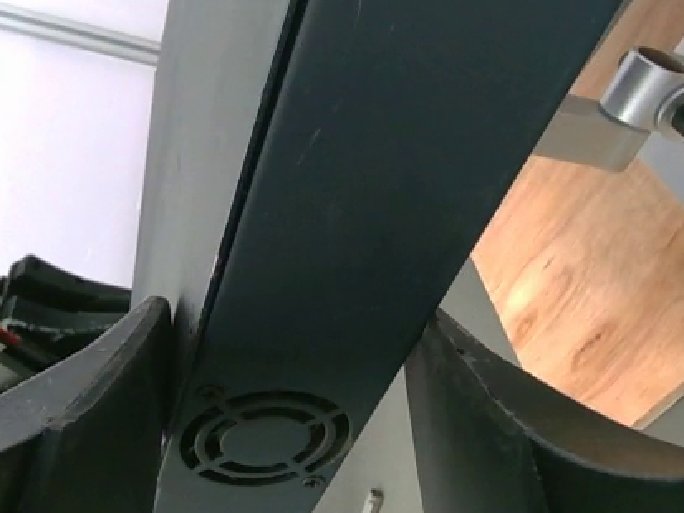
the point at (255, 111) vs the point at (433, 434) nearer - the point at (255, 111)
the point at (19, 485) z distance from camera - 0.063 m
the point at (323, 346) z-depth - 0.124 m
the point at (492, 300) or the point at (386, 187) farther away - the point at (492, 300)
the point at (459, 411) distance from viewpoint - 0.100 m
d(the point at (386, 187), the point at (323, 346)) - 0.038 m
direct distance the point at (433, 434)–the point at (255, 111) - 0.066 m
